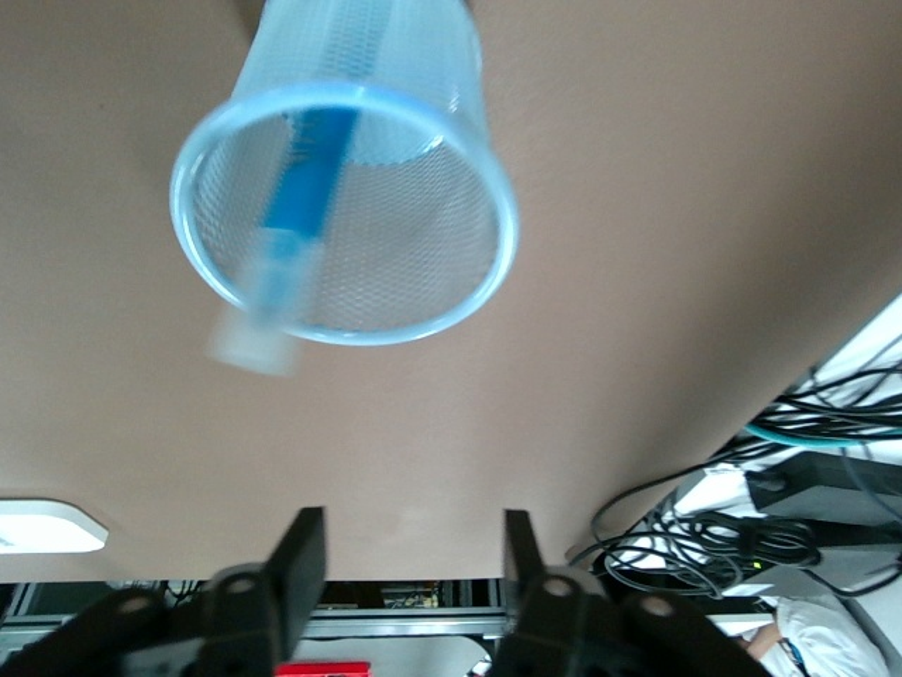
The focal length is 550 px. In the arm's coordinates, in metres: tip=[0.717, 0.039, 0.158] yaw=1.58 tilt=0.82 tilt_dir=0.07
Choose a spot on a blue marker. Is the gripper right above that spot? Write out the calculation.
Blue marker: pixel (305, 185)
Where the gripper would land: (406, 208)
Error right in the image ≈ -0.023 m
Error up in the image ≈ 0.074 m
Image right, in the arm's axes = (cos(yaw), sin(yaw)) = (cos(1.58), sin(1.58)) = (-0.009, 1.000)
Image up, in the arm's axes = (-sin(yaw), cos(yaw)) = (-1.000, -0.009)
Move = error right × image right + error up × image up = -0.023 × (-0.009, 1.000) + 0.074 × (-1.000, -0.009) = (-0.074, -0.024) m
Target = tip + move = (0.717, 0.039) + (-0.074, -0.024) = (0.643, 0.015) m
Distance to move = √((-0.074)² + (-0.024)²) = 0.078 m
Lined up (within 0.02 m)? 0.078 ≥ 0.02, so no
